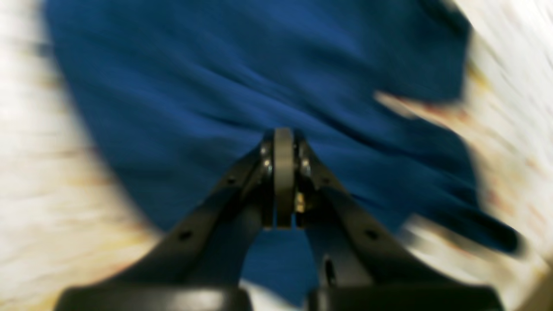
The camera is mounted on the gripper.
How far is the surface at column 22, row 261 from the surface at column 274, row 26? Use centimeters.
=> 27.4cm
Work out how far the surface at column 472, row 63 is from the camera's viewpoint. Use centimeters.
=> 17.4cm
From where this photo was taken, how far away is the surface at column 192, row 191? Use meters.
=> 0.180m
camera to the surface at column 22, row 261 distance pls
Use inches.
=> 7.3in
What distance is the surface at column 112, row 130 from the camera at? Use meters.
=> 0.179m
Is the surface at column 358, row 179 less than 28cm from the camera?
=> yes
